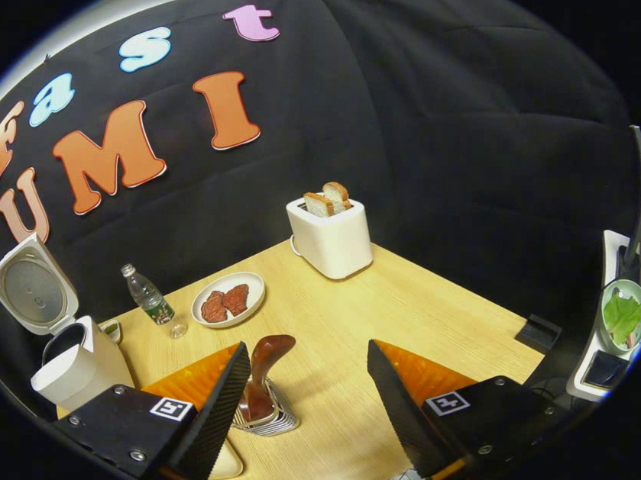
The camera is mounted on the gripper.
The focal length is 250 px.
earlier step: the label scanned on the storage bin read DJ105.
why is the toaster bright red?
it's not red, it's white
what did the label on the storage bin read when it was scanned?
the storage bin label read DJ105.
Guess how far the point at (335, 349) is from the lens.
356 millimetres.
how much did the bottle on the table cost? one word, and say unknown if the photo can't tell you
unknown
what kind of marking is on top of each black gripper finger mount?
a black and white square marker
